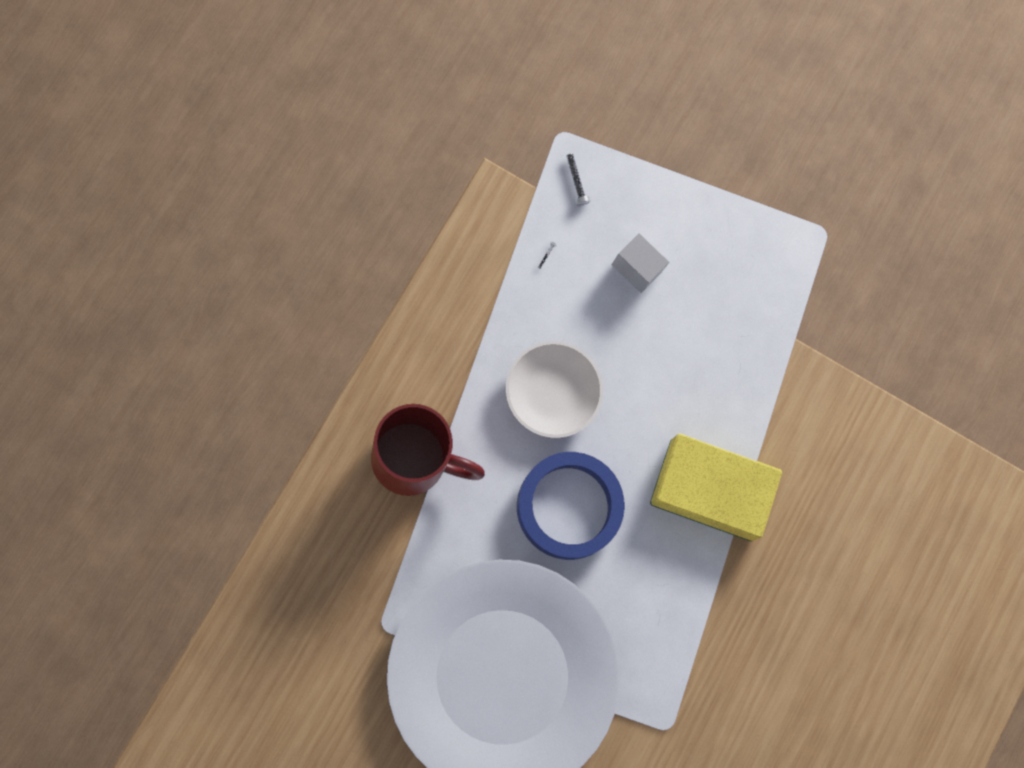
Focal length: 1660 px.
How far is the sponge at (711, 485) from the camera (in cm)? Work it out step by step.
Real size ≈ 11.1 cm
Endpoints: (661, 467), (770, 507)
Size in pixels = √((770 − 661)² + (507 − 467)²) = 116 px
Distance = focal length × real size ÷ size in pixels = 1660 × 11.1 ÷ 116 = 158.8 cm
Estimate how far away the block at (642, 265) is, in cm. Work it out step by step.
Real size ≈ 4.3 cm
Endpoints: (624, 247), (655, 278)
Size in pixels = √((655 − 624)² + (278 − 247)²) = 44 px
Distance = focal length × real size ÷ size in pixels = 1660 × 4.3 ÷ 44 = 162.2 cm
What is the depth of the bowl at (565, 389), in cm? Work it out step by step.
Real size ≈ 9.3 cm
Endpoints: (506, 389), (602, 389)
Size in pixels = 602 − 506 = 96 px
Distance = focal length × real size ÷ size in pixels = 1660 × 9.3 ÷ 96 = 160.8 cm
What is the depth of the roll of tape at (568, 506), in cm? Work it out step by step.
Real size ≈ 10.4 cm
Endpoints: (532, 544), (608, 467)
Size in pixels = √((608 − 532)² + (544 − 467)²) = 108 px
Distance = focal length × real size ÷ size in pixels = 1660 × 10.4 ÷ 108 = 159.9 cm
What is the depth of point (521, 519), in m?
1.57
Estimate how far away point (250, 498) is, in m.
2.46
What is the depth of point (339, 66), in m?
2.61
